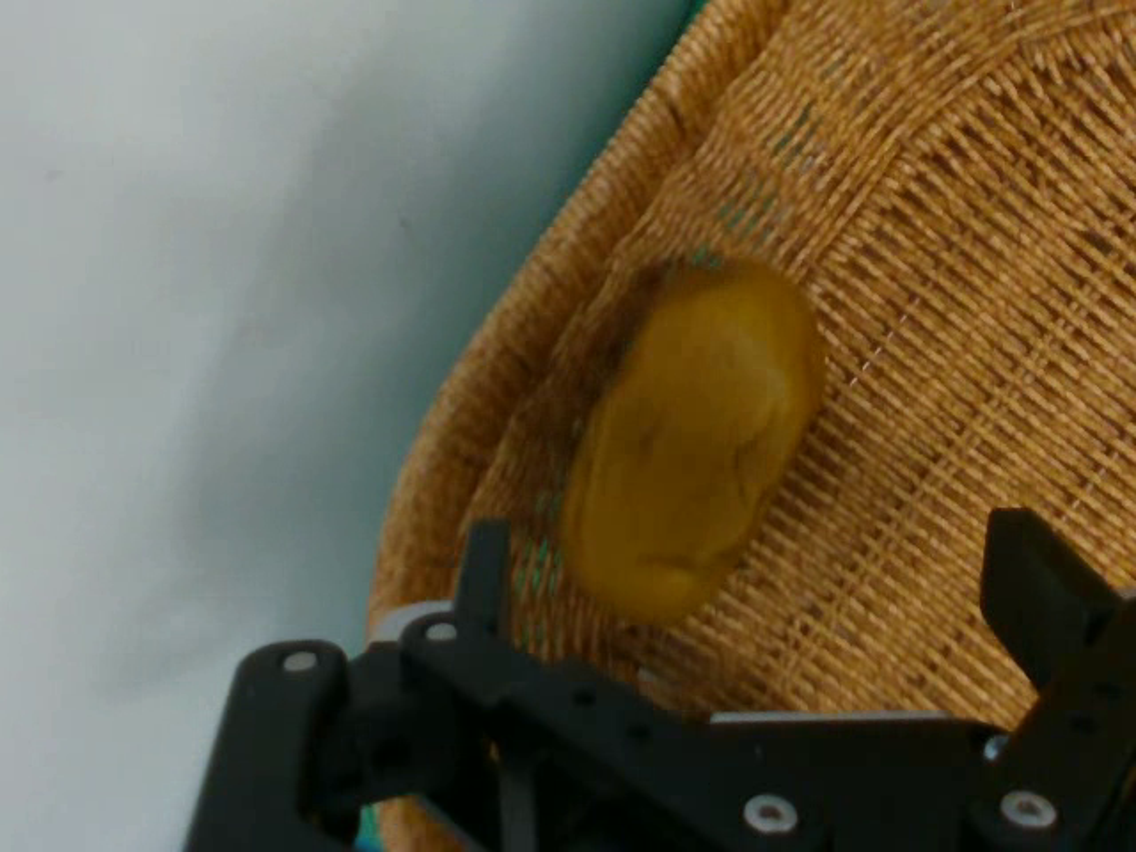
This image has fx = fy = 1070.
the brown-yellow potato located at [694, 435] estimated length (millimetres) = 91
the brown-yellow potato located at [694, 435] est. width (millimetres) = 46
